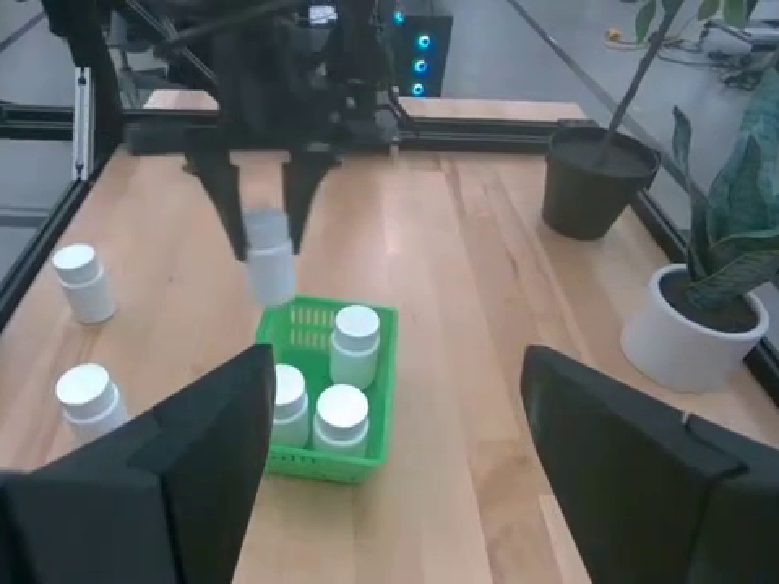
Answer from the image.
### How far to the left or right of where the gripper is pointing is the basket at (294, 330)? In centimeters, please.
Left by 5.9 cm.

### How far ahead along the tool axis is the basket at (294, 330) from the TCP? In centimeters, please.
Around 34.8 cm.

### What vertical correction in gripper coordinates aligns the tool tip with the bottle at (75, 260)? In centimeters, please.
Down by 8.5 cm.

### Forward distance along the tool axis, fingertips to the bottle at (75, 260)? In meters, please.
Around 0.354 m.

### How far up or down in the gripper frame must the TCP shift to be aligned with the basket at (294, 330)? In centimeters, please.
Down by 15.0 cm.

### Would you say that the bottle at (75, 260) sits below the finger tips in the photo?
No.

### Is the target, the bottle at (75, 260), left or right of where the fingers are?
Left.

